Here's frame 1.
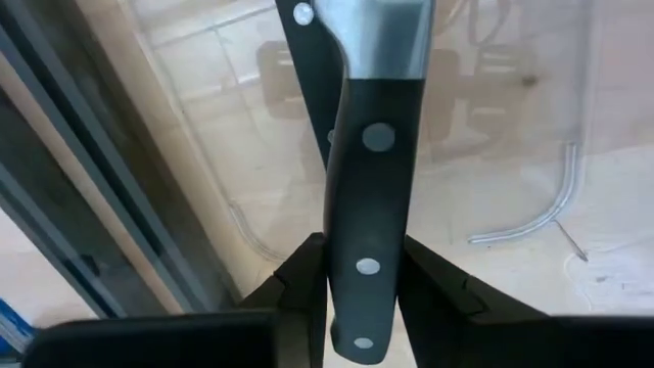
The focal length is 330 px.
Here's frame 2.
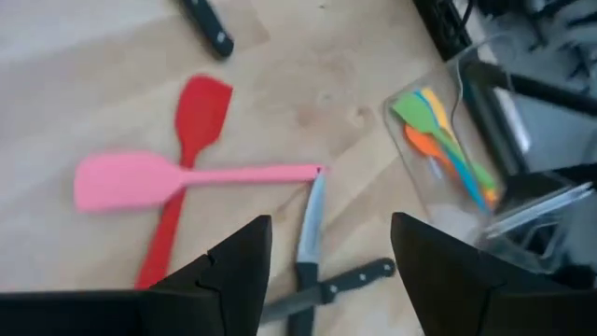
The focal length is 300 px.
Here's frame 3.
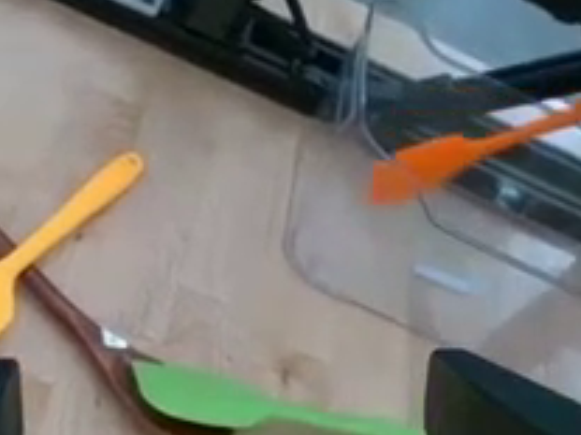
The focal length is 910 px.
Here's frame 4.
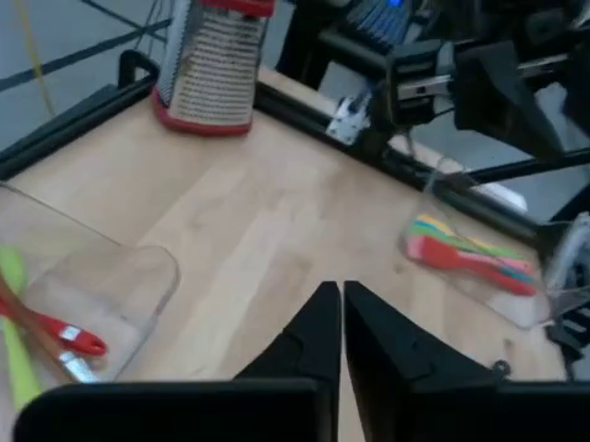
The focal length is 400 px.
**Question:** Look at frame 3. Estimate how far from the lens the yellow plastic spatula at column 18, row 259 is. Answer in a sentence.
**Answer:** I'd say 42.3 centimetres.

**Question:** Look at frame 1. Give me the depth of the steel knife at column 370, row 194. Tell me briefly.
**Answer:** About 7.7 centimetres.

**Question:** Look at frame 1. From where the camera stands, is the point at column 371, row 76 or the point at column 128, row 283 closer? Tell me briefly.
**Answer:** the point at column 371, row 76

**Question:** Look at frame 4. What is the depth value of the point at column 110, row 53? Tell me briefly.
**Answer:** 237.4 centimetres.

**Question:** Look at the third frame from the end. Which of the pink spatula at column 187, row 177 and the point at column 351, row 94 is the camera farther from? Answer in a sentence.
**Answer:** The point at column 351, row 94 sits farther back.

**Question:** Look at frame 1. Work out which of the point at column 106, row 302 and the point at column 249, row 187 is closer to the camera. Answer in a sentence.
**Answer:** It's the point at column 249, row 187.

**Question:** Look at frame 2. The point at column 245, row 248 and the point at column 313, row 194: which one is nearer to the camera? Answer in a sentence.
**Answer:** The point at column 245, row 248 is in front.

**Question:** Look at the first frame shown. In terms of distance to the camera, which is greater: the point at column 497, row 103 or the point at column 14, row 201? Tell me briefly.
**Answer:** Farther: the point at column 14, row 201

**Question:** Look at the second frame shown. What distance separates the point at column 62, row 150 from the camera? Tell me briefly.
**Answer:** About 19.8 centimetres.

